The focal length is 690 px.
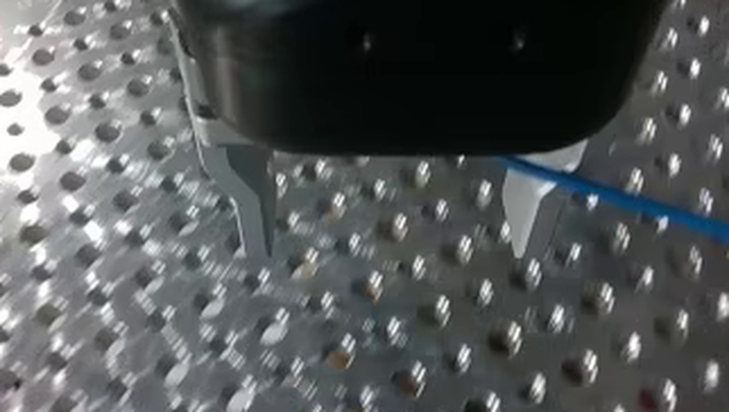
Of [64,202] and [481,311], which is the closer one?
[481,311]

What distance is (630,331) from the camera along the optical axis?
0.618 ft

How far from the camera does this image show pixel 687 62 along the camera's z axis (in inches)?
9.20

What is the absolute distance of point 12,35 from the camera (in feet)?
0.82

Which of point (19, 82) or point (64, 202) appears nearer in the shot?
point (64, 202)

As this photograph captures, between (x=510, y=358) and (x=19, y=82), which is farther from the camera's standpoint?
(x=19, y=82)

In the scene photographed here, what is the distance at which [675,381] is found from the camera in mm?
182

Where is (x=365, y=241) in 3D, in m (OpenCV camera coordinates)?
(0.000, 0.010, 0.204)

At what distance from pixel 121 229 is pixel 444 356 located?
0.342 feet

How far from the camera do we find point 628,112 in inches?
8.81

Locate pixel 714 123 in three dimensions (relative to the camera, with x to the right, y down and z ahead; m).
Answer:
(0.110, -0.026, 0.221)

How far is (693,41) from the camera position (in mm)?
238

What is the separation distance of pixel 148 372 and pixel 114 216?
53 millimetres

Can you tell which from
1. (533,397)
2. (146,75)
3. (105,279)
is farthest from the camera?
(146,75)

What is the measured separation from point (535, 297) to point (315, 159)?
0.259 ft

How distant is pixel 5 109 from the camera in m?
0.23

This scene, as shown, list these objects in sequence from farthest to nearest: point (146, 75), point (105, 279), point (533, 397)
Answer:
point (146, 75) → point (105, 279) → point (533, 397)

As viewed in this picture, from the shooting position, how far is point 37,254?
20.5 centimetres

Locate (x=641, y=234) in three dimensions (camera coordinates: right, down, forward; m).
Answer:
(0.080, 0.008, 0.203)

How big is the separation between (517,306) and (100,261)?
12.2cm

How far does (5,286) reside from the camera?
0.20 metres

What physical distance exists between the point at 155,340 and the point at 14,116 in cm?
10.0

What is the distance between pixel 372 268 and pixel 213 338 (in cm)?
4.9
